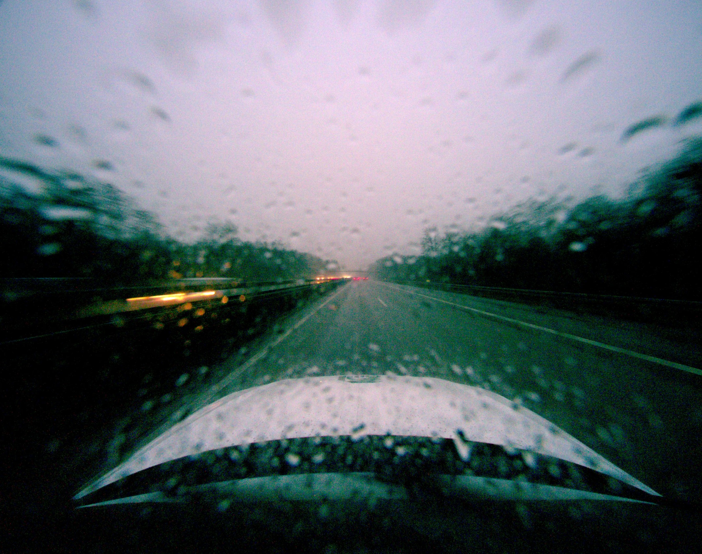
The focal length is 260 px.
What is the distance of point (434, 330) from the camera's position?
7371 mm

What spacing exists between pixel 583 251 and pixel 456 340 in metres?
36.9

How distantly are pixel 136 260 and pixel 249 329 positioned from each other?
40.5 m

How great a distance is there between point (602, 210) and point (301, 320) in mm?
41940

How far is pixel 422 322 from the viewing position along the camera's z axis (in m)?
8.88

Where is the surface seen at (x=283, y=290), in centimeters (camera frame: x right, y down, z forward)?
(-410, 83, 1498)

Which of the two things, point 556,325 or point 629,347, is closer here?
point 629,347

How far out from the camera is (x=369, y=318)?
963 centimetres

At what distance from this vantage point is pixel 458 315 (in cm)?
1039

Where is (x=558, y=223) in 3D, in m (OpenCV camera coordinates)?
(30.52, -7.84, 39.69)

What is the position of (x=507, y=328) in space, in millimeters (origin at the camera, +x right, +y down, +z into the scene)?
(4316, 1486, 7470)

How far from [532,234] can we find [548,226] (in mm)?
6549

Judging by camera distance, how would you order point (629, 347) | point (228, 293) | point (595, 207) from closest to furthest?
point (629, 347) < point (228, 293) < point (595, 207)

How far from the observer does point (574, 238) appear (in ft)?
106

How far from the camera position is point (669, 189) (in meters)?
28.9

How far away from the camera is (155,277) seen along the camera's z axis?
38126 mm

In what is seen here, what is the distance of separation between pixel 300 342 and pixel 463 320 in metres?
5.61

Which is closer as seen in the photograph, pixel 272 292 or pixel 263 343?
pixel 263 343

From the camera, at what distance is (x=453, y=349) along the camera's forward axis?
545cm

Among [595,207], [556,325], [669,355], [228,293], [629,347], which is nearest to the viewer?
[669,355]

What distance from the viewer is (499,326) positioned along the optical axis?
303 inches

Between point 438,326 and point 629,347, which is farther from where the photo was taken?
point 438,326

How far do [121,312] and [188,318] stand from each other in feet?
3.79
